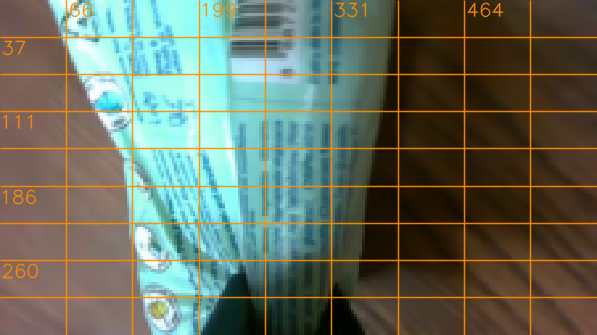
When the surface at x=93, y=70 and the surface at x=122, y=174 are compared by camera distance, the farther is the surface at x=122, y=174.
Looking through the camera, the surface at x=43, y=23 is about 11.9cm away.
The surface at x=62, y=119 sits 12.9cm from the camera.
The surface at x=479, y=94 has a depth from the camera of 9.6cm.
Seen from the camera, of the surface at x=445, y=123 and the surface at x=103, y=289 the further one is the surface at x=103, y=289.
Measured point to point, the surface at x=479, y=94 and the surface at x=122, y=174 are 10.2cm apart.
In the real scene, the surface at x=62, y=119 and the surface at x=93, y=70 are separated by 4.4cm, point to point.
